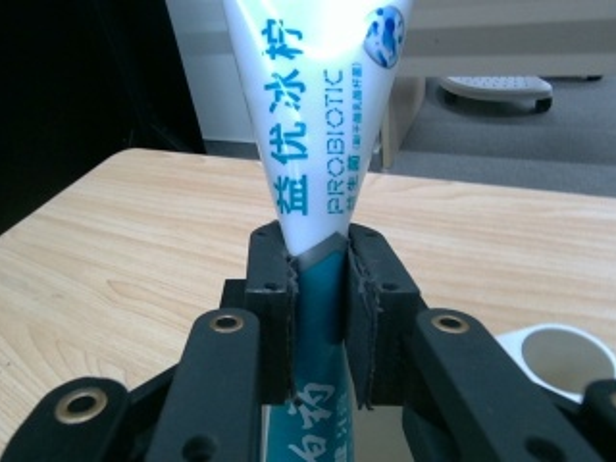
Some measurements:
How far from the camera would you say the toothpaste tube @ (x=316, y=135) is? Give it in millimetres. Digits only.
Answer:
83
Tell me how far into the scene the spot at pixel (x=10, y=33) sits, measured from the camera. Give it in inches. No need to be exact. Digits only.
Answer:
41
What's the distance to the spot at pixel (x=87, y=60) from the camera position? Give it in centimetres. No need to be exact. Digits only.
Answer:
124
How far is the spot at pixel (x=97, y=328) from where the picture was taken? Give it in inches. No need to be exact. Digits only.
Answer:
11
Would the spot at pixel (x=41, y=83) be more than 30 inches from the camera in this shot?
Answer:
yes
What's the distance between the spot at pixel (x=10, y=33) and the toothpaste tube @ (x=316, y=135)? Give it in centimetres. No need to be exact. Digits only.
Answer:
133
